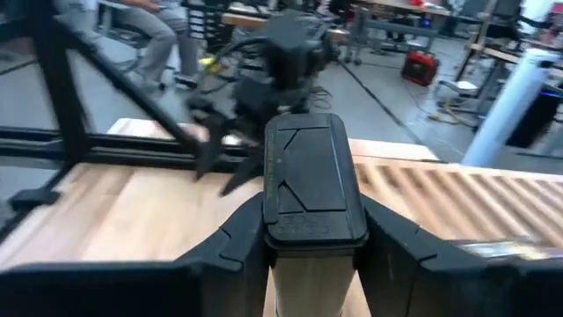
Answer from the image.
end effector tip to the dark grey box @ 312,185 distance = 1 in
